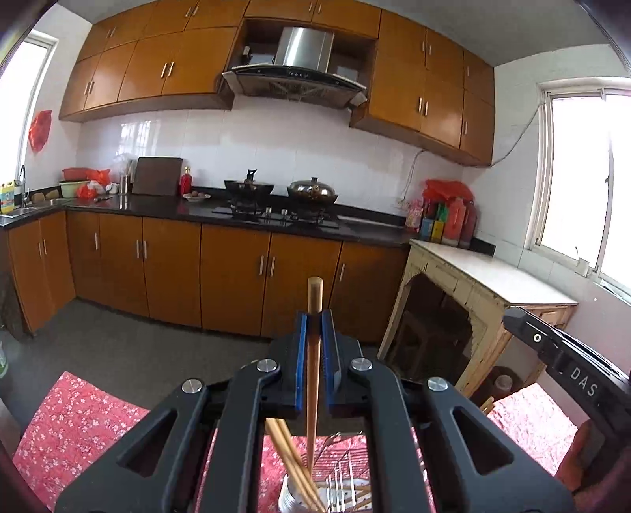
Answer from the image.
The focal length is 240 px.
The overall length of the pot at pixel (312, 191) works out to 0.29 metres.
The pot at pixel (312, 191) has a depth from the camera of 1.41 metres.
